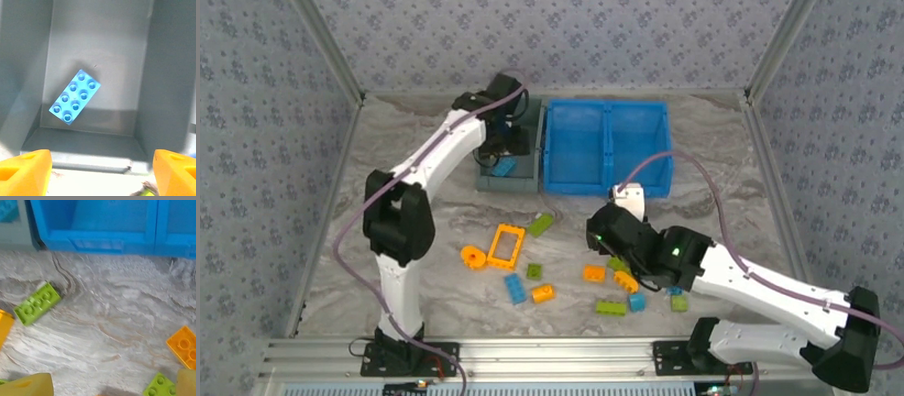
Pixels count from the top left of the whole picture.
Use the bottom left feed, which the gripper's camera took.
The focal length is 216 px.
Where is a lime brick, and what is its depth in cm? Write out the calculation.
Position in the image: (37, 303)
Edge pixels: (19, 319), (54, 289)
Apparent size = √((54 − 19)² + (319 − 289)²) = 46 px
Actual size ≈ 6.4 cm
Distance from the camera = focal length × actual size / apparent size = 216 × 6.4 / 46 = 30.1 cm
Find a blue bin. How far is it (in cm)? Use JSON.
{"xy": [155, 211], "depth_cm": 23.5}
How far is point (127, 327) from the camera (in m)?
0.29
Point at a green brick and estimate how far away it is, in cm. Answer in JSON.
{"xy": [163, 392], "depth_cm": 23.7}
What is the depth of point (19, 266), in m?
0.35
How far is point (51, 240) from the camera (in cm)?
28.9
